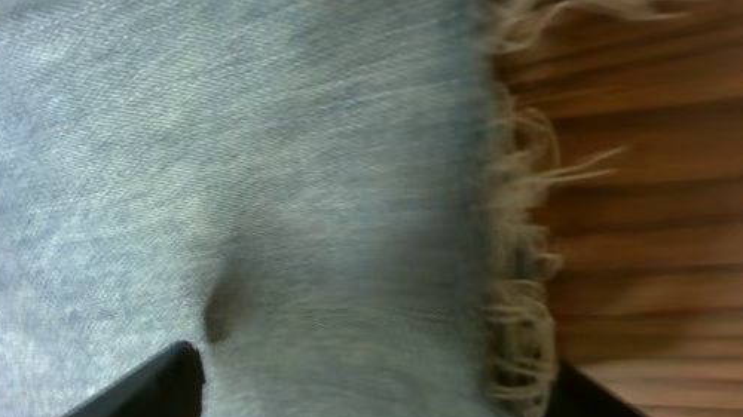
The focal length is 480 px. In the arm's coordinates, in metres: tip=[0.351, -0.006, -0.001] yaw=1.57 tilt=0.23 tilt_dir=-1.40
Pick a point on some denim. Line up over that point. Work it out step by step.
Denim: pixel (186, 98)
Going straight down, the gripper lands at: (354, 369)
Offset right in the picture ≈ -0.030 m
Offset up in the picture ≈ 0.051 m
Picture right, in the arm's axes = (cos(yaw), sin(yaw)) = (cos(1.57), sin(1.57)) = (0.001, 1.000)
Picture up, in the arm's axes = (-sin(yaw), cos(yaw)) = (-1.000, 0.001)
Move = offset right × picture right + offset up × picture up = -0.030 × (0.001, 1.000) + 0.051 × (-1.000, 0.001) = (-0.051, -0.030) m
New position = tip + move = (0.351, -0.006) + (-0.051, -0.030) = (0.300, -0.036) m
Distance to move = √((-0.051)² + (-0.030)²) = 0.059 m
Lined up before moving (within 0.02 m)? 0.059 ≥ 0.02, so no
